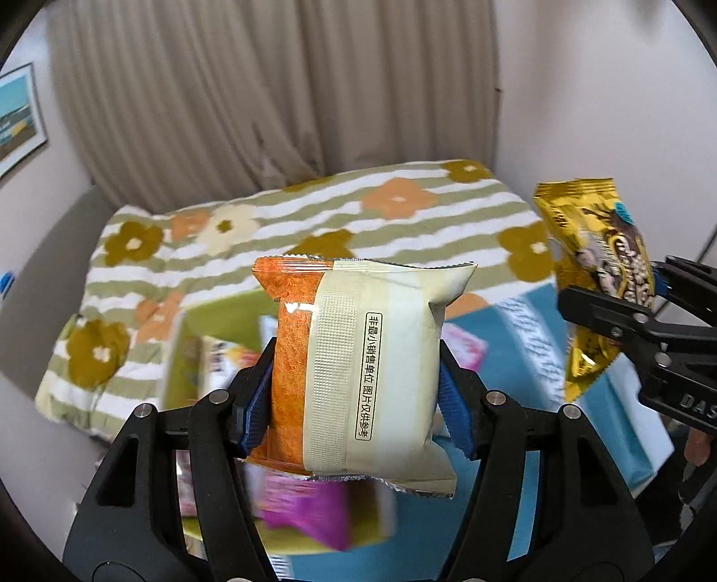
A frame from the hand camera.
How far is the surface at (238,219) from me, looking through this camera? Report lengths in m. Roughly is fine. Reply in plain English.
The camera sees the surface at (238,219) at a depth of 1.04 m.
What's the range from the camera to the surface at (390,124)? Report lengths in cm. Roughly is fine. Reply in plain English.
The depth of the surface at (390,124) is 115 cm.
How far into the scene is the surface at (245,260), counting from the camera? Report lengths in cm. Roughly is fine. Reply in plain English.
In this image, the depth of the surface at (245,260) is roughly 90 cm.
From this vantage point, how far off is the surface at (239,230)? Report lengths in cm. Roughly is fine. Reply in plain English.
From the viewpoint of this photo, the surface at (239,230) is 100 cm away.
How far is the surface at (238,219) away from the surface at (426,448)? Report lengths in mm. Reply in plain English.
The actual distance between the surface at (238,219) and the surface at (426,448) is close to 1131 mm.
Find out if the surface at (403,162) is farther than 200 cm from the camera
Nope.
